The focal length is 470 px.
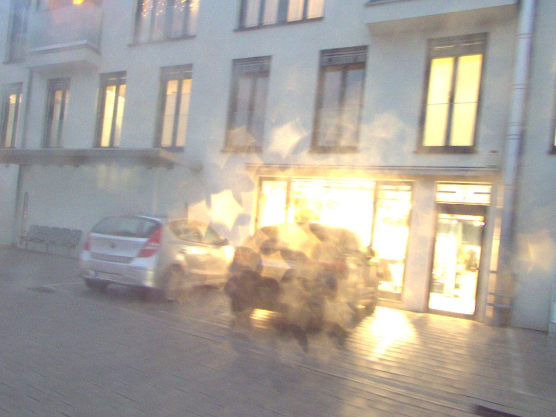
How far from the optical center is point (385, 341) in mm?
6625

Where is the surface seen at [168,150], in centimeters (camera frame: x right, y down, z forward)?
(-325, -166, 1376)

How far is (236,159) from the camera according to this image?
12551 mm

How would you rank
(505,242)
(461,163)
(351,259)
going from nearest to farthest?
1. (351,259)
2. (505,242)
3. (461,163)

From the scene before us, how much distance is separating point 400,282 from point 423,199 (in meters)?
1.98

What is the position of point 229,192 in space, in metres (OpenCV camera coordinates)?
(-1.32, -0.40, 12.52)

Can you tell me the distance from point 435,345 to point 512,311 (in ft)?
11.5

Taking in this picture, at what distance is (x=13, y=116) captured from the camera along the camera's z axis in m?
17.4

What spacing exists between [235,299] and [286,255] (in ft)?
3.22

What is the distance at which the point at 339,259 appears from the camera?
620 cm

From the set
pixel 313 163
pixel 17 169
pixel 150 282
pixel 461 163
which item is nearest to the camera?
pixel 150 282

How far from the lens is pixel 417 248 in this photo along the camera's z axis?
1040cm

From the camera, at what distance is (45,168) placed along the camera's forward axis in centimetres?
1565

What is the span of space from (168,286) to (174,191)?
5972 millimetres

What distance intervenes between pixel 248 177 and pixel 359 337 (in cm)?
660

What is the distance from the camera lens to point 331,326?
6.21 meters

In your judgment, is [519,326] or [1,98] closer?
[519,326]

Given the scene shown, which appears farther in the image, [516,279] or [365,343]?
[516,279]

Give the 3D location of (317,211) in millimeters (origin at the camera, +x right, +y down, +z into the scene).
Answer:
(959, 73, 11900)

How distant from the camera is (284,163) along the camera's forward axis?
11.9 metres

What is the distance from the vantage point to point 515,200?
9613 mm

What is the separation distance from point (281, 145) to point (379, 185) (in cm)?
269
